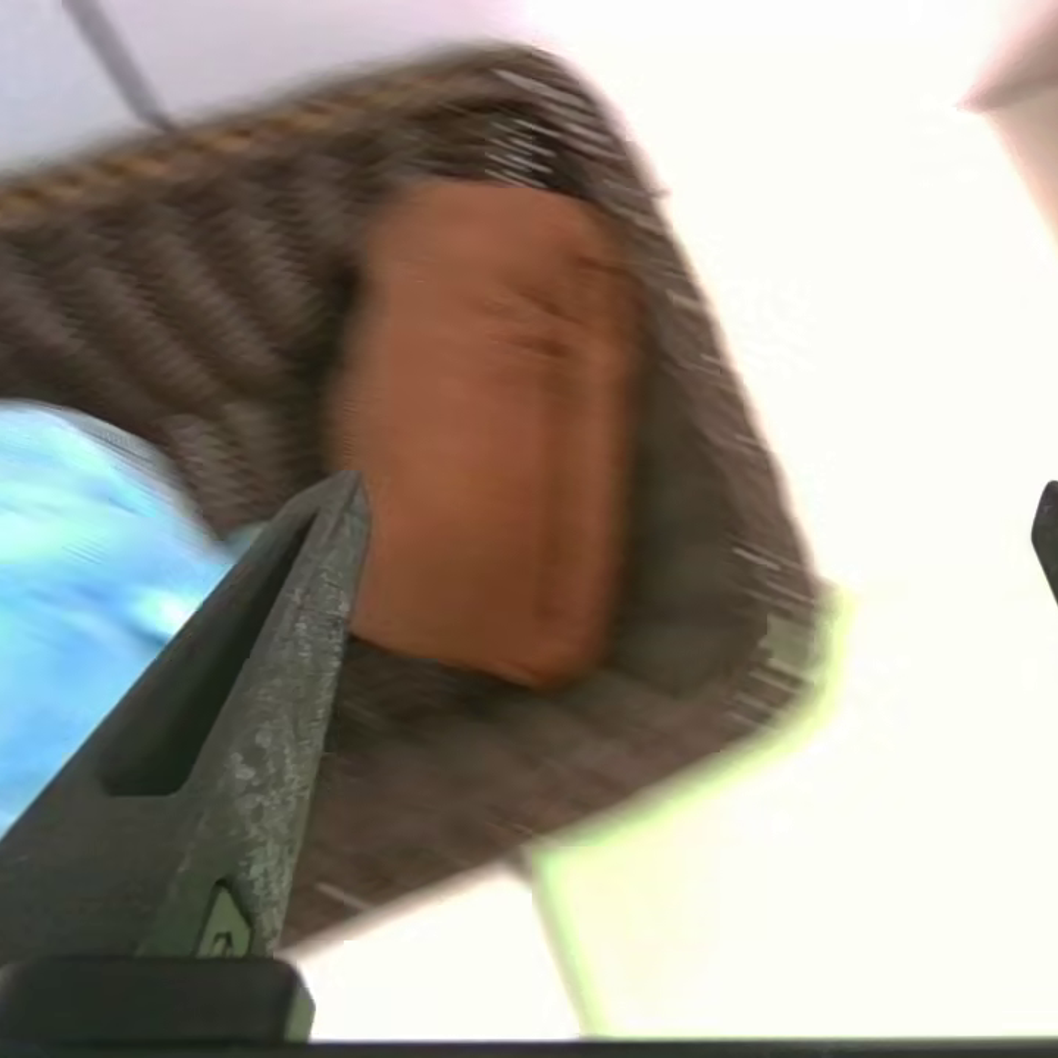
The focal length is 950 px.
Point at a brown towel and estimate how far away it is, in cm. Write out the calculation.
Position in the image: (491, 340)
Endpoints: (463, 666), (502, 187)
Size in pixels = √((502 - 463)² + (666 - 187)²) = 481 px
True size ≈ 12.5 cm
Depth = focal length × true size / size in pixels = 950 × 12.5 / 481 = 24.7 cm
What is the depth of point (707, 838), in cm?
30.8
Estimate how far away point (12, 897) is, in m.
0.065
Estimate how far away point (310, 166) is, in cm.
25.0
